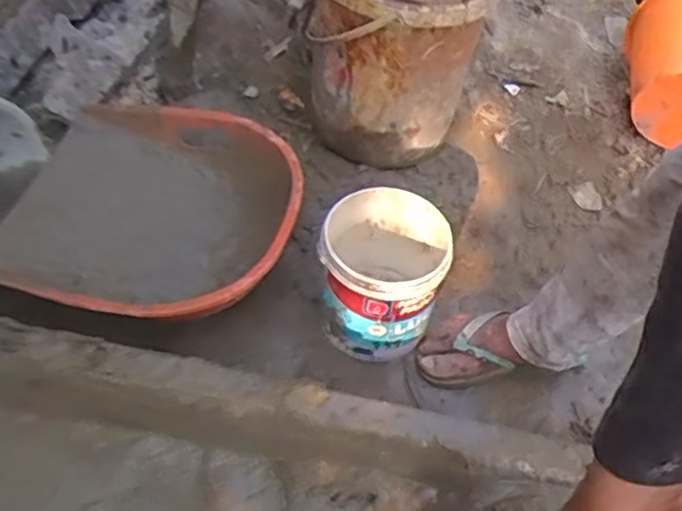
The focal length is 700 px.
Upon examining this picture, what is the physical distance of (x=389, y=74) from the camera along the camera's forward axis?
1125 millimetres

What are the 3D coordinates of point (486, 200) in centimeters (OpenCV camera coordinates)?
(26.3, -9.9, 125.5)

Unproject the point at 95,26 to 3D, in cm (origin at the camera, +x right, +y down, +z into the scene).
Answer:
(-49.5, -46.3, 144.1)

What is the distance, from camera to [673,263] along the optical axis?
0.359 metres

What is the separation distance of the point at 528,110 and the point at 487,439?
2.748 ft

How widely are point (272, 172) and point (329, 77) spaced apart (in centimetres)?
19.6

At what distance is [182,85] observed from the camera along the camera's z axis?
135.4 cm

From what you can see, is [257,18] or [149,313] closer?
[149,313]

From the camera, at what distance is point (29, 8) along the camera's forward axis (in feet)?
4.510

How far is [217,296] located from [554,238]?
61.0 centimetres

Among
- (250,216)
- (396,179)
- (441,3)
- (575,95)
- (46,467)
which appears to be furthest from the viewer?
(575,95)

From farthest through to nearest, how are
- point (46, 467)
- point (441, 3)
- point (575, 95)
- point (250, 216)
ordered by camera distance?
point (575, 95), point (250, 216), point (441, 3), point (46, 467)

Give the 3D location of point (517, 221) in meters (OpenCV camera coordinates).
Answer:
(0.313, -0.061, 1.232)

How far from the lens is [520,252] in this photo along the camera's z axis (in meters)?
1.197

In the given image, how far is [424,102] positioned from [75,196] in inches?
22.89

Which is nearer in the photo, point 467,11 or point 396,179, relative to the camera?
point 467,11

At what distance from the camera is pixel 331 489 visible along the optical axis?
89.7 centimetres

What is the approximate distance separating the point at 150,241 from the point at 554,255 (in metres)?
0.668

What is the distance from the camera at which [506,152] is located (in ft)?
4.398

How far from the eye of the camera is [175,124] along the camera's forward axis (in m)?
1.182

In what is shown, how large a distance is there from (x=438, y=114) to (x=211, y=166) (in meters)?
0.401

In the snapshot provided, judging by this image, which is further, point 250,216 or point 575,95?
point 575,95

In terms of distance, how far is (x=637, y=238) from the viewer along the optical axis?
0.711 m
